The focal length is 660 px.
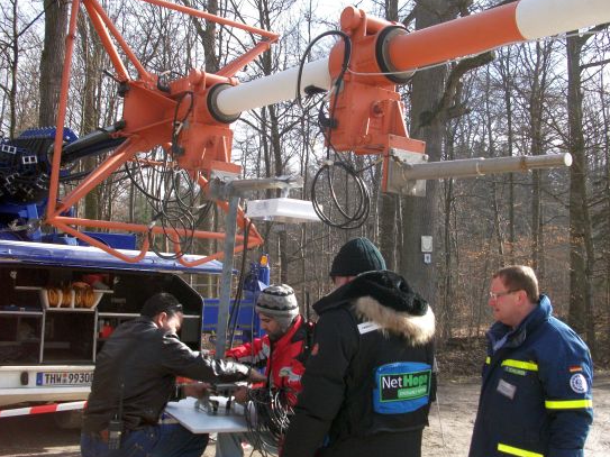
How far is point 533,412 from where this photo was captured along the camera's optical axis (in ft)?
10.6

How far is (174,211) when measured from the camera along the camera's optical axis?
5245 millimetres

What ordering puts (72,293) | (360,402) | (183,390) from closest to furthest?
(360,402)
(183,390)
(72,293)

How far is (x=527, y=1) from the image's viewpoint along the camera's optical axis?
9.41ft

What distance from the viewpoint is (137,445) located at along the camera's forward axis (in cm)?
390

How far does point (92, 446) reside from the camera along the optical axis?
3.86 metres

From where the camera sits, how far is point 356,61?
3.44 m

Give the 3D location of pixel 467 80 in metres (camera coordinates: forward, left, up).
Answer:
(23.56, -5.76, 5.25)

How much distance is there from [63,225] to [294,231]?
92.3 ft

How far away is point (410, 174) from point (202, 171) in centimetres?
204

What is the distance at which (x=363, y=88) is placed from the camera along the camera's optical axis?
3.46 metres

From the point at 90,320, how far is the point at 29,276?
2.83 feet

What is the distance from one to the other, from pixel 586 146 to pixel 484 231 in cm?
1603

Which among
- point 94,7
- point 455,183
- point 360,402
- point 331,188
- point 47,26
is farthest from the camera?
point 455,183

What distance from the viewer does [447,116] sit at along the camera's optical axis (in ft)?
35.3

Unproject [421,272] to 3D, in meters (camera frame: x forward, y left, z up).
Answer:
(10.83, -1.91, -0.72)

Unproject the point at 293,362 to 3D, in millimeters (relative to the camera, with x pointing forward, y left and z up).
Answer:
(4216, 72, -855)

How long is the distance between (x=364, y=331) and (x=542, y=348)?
37.0 inches

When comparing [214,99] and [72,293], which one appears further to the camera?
[72,293]

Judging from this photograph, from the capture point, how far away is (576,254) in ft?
60.0

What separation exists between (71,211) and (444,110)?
5.78m

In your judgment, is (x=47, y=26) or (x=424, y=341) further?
(x=47, y=26)

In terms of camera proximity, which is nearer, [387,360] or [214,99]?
[387,360]
